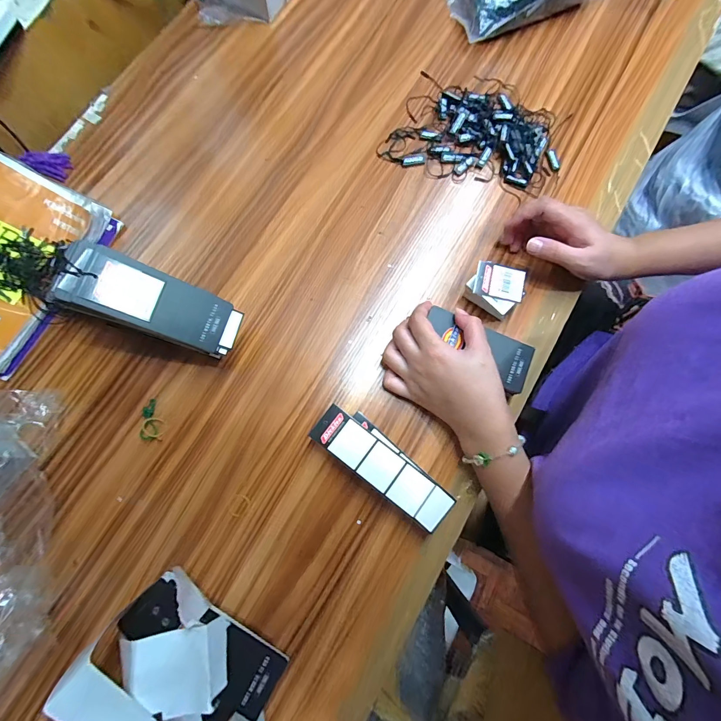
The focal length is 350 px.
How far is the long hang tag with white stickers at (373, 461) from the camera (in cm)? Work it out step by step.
Edges: (322, 415), (446, 515)
Real span: about 14.5 cm
Span in pixels = sqrt((446 - 322)^2 + (515 - 415)^2) = 159 px
Depth = focal length * real span / span in pixels = 350 * 14.5 / 159 = 31.9 cm
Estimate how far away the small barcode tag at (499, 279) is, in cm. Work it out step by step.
Edges: (474, 277), (523, 288)
Real span: about 5.3 cm
Span in pixels = sqrt((523 - 474)^2 + (288 - 277)^2) = 50 px
Depth = focal length * real span / span in pixels = 350 * 5.3 / 50 = 37.1 cm
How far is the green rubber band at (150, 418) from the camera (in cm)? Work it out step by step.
Edges: (154, 398), (149, 442)
Real span: about 4.4 cm
Span in pixels = sqrt((154 - 149)^2 + (442 - 398)^2) = 44 px
Depth = focal length * real span / span in pixels = 350 * 4.4 / 44 = 35.0 cm
